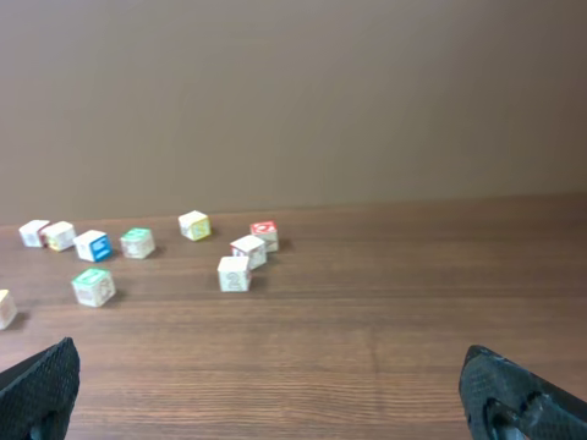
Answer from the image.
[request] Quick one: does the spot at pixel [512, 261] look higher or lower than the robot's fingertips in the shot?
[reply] In the shot, the spot at pixel [512, 261] appears higher than the robot's fingertips.
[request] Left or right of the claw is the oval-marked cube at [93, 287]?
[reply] For alignment with the oval-marked cube at [93, 287], the direction of travel is left.
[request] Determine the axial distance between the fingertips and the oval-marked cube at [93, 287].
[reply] Measured along the approach axis, the fingertips are short of the oval-marked cube at [93, 287] by 28.4 cm.
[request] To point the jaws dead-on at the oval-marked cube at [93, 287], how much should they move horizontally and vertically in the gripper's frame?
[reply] Aligning the claw with the oval-marked cube at [93, 287] in the gripper's own frame takes 19.3 cm left and 17.3 cm down.
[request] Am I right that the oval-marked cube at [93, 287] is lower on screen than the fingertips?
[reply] No.
